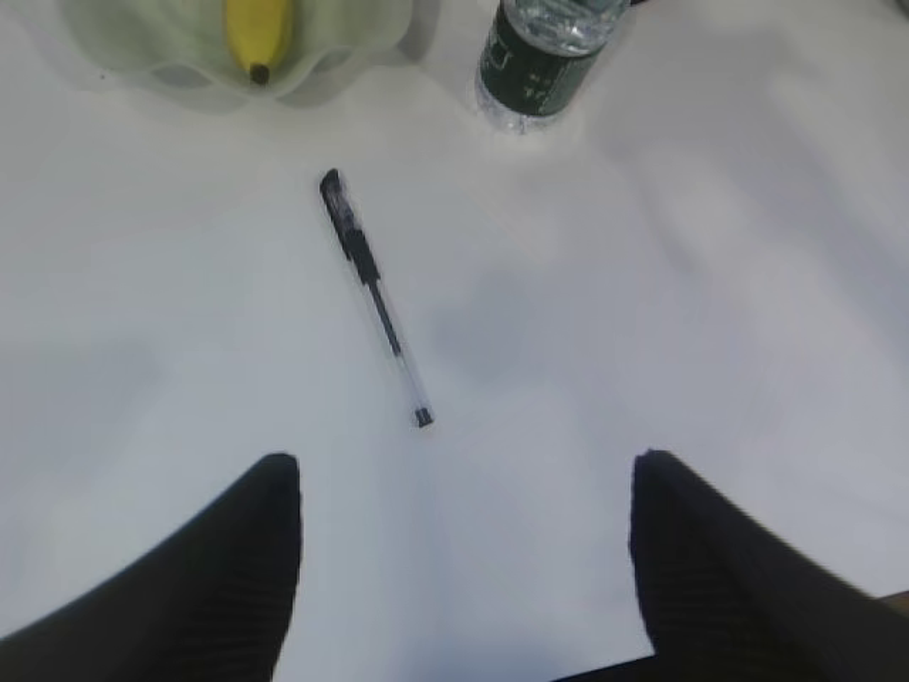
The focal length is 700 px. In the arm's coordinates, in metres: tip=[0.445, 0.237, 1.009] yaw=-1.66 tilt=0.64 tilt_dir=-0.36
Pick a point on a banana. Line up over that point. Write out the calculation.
Banana: at (257, 24)
Where the gripper would land: (364, 495)
Gap right in the picture ≈ -0.066 m
Gap up in the picture ≈ 0.234 m
Picture right, in the arm's axes = (cos(yaw), sin(yaw)) = (cos(-1.66), sin(-1.66)) = (-0.089, -0.996)
Picture up, in the arm's axes = (-sin(yaw), cos(yaw)) = (0.996, -0.089)
Move = gap right × picture right + gap up × picture up = -0.066 × (-0.089, -0.996) + 0.234 × (0.996, -0.089) = (0.239, 0.045) m
New position = tip + move = (0.445, 0.237) + (0.239, 0.045) = (0.684, 0.282) m
Distance to move = √(0.239² + 0.045²) = 0.243 m
Lined up already (within 0.02 m)? 0.243 ≥ 0.02, so no
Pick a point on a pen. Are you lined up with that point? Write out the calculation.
Pen: at (351, 237)
Where the gripper would land: (364, 495)
Gap right in the picture ≈ -0.013 m
Gap up in the picture ≈ 0.135 m
Picture right, in the arm's axes = (cos(yaw), sin(yaw)) = (cos(-1.66), sin(-1.66)) = (-0.089, -0.996)
Picture up, in the arm's axes = (-sin(yaw), cos(yaw)) = (0.996, -0.089)
Move = gap right × picture right + gap up × picture up = -0.013 × (-0.089, -0.996) + 0.135 × (0.996, -0.089) = (0.136, 0.001) m
New position = tip + move = (0.445, 0.237) + (0.136, 0.001) = (0.581, 0.238) m
Distance to move = √(0.136² + 0.001²) = 0.136 m
Lined up (within 0.02 m)? 0.136 ≥ 0.02, so no
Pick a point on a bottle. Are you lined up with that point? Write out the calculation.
Bottle: at (544, 43)
Where the gripper would land: (364, 495)
Gap right in the picture ≈ 0.072 m
Gap up in the picture ≈ 0.214 m
Picture right, in the arm's axes = (cos(yaw), sin(yaw)) = (cos(-1.66), sin(-1.66)) = (-0.089, -0.996)
Picture up, in the arm's axes = (-sin(yaw), cos(yaw)) = (0.996, -0.089)
Move = gap right × picture right + gap up × picture up = 0.072 × (-0.089, -0.996) + 0.214 × (0.996, -0.089) = (0.207, -0.091) m
New position = tip + move = (0.445, 0.237) + (0.207, -0.091) = (0.652, 0.146) m
Distance to move = √(0.207² + (-0.091)²) = 0.226 m
Lined up (within 0.02 m)? 0.226 ≥ 0.02, so no
